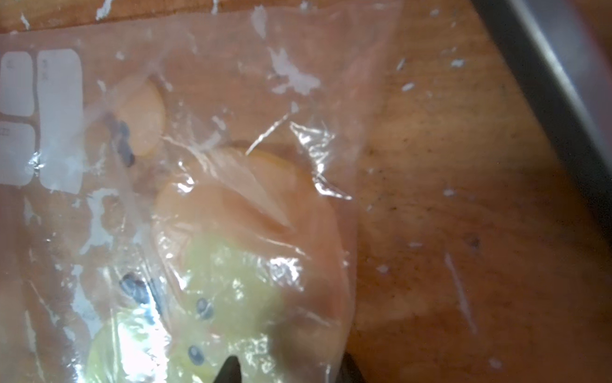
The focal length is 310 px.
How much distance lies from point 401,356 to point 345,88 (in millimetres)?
75

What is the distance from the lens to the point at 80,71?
13.0 centimetres

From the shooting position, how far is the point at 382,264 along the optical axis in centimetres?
9.2

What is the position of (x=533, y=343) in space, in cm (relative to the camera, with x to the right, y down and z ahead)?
(5.6, 3.5, 8.1)

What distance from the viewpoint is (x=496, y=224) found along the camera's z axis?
0.270ft

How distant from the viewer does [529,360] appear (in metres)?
0.08

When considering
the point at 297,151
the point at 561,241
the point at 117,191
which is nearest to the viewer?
the point at 561,241

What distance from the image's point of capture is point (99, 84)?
12.7cm

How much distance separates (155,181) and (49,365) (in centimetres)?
11.2

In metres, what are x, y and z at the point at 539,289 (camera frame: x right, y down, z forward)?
(0.057, 0.023, 0.080)

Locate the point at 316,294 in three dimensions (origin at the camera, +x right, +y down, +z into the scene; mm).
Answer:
(3, 30, 97)

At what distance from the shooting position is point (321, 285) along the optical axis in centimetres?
9.7

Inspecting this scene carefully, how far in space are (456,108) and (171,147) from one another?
95 millimetres

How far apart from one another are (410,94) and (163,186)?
91 millimetres

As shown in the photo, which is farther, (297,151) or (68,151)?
(68,151)

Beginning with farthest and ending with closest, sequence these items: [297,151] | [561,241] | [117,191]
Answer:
[117,191]
[297,151]
[561,241]

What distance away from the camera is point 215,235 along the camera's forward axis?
108 millimetres

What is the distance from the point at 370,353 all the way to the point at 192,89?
0.10 m

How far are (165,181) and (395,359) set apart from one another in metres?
0.10

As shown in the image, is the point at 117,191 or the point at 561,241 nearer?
the point at 561,241

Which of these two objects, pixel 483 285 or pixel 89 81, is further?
pixel 89 81

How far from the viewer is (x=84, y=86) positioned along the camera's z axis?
13.0 centimetres

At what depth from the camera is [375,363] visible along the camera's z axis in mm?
95
